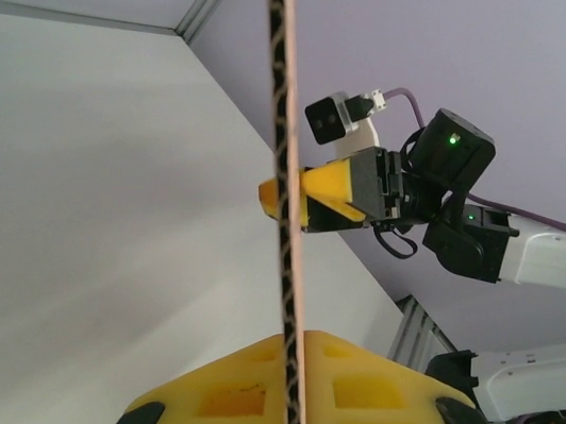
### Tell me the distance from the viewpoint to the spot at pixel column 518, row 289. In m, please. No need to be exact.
0.77 m.

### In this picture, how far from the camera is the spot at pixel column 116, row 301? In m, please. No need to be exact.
0.42 m.

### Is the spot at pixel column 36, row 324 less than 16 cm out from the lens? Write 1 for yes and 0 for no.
0

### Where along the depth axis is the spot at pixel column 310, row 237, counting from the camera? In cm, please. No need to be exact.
75 cm.

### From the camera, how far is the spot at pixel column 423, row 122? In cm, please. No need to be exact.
73 cm.

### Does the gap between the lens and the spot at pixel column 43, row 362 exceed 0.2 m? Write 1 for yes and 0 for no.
1

